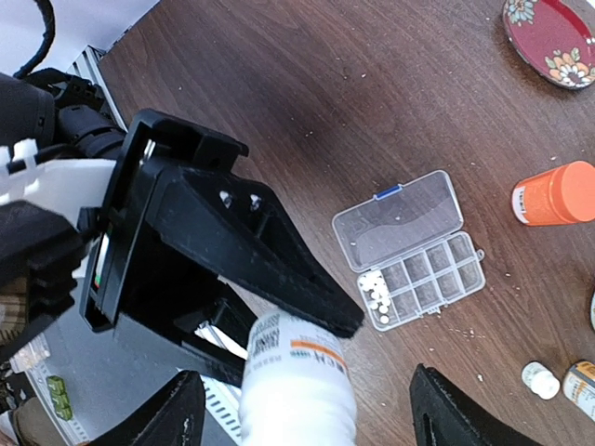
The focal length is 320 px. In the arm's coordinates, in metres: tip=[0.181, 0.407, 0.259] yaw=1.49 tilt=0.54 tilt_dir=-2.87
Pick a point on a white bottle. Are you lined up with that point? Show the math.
White bottle: at (298, 400)
Going straight down, the gripper lands at: (307, 389)
Gap right in the image ~ 0.003 m
Gap up in the image ~ 0.010 m, after correcting for the viewing angle (in raw pixels, the point is below the landing spot)
Image right, in the arm's axes = (cos(yaw), sin(yaw)) = (cos(1.49), sin(1.49)) = (0.081, 0.997)
Image up, in the arm's axes = (-sin(yaw), cos(yaw)) = (-0.997, 0.081)
Move = gap right * image right + gap up * image up = 0.003 * (0.081, 0.997) + 0.010 * (-0.997, 0.081) = (-0.010, 0.004) m
Goal = tip + move = (0.181, 0.407) + (-0.010, 0.004) = (0.171, 0.411) m
Distance to move = sqrt((-0.010)**2 + 0.004**2) = 0.011 m
Lined up (within 0.02 m)? 0.011 < 0.02, so yes
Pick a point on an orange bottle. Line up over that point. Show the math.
Orange bottle: at (556, 197)
Going straight down, the gripper lands at: (307, 389)
Gap right in the image ~ 0.185 m
Gap up in the image ~ 0.079 m
Image right, in the arm's axes = (cos(yaw), sin(yaw)) = (cos(1.49), sin(1.49)) = (0.081, 0.997)
Image up, in the arm's axes = (-sin(yaw), cos(yaw)) = (-0.997, 0.081)
Move = gap right * image right + gap up * image up = 0.185 * (0.081, 0.997) + 0.079 * (-0.997, 0.081) = (-0.064, 0.191) m
Goal = tip + move = (0.181, 0.407) + (-0.064, 0.191) = (0.117, 0.598) m
Distance to move = sqrt((-0.064)**2 + 0.191**2) = 0.201 m
Already lined up (within 0.02 m)? 0.201 >= 0.02, so no
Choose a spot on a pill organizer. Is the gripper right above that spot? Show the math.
Pill organizer: at (402, 239)
Going straight down, the gripper lands at: (307, 389)
Gap right in the image ~ 0.053 m
Gap up in the image ~ 0.053 m
Image right, in the arm's axes = (cos(yaw), sin(yaw)) = (cos(1.49), sin(1.49)) = (0.081, 0.997)
Image up, in the arm's axes = (-sin(yaw), cos(yaw)) = (-0.997, 0.081)
Move = gap right * image right + gap up * image up = 0.053 * (0.081, 0.997) + 0.053 * (-0.997, 0.081) = (-0.049, 0.057) m
Goal = tip + move = (0.181, 0.407) + (-0.049, 0.057) = (0.132, 0.464) m
Distance to move = sqrt((-0.049)**2 + 0.057**2) = 0.075 m
Lined up (within 0.02 m)? 0.075 >= 0.02, so no
